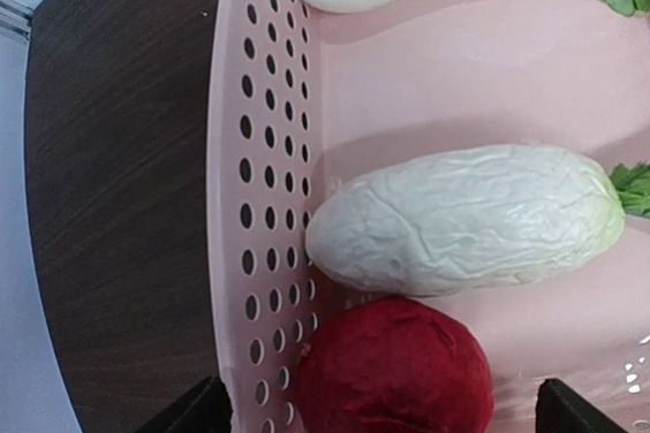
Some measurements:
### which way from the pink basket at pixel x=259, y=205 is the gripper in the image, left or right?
right

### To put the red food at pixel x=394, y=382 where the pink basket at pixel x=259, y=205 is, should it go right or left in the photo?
left

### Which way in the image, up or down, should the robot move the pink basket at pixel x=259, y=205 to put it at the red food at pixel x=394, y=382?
down

